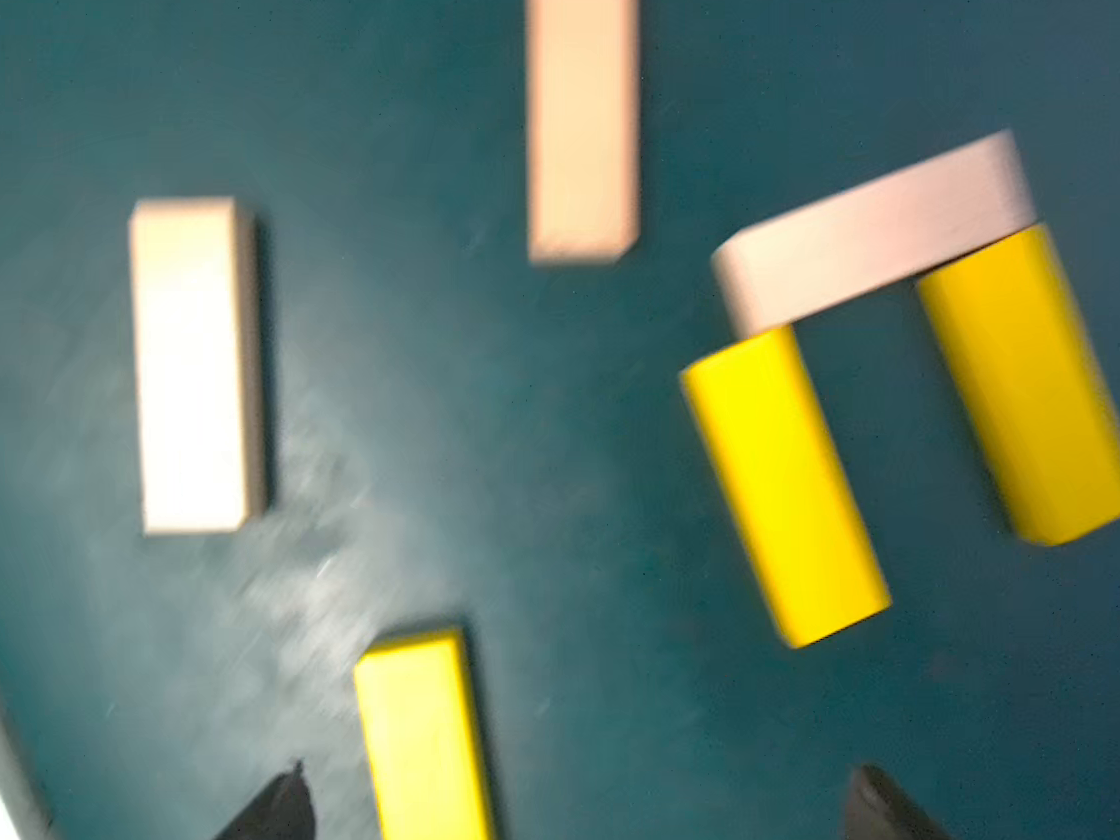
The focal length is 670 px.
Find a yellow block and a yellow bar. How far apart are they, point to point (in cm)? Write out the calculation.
Yellow block: pixel (748, 389), depth ≈ 21.2 cm
Yellow bar: pixel (415, 693), depth ≈ 20.8 cm
Gap in the image plane ≈ 13.6 cm
Depth gap = 21.2 - 20.8 = 0.4 cm
Straight-line distance = sqrt(gap in the image plane^2 + depth gap^2) = sqrt(13.6^2 + 0.4^2) = 13.6 cm
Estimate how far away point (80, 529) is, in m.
0.218
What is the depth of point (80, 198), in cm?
21.5
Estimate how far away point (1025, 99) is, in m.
0.229
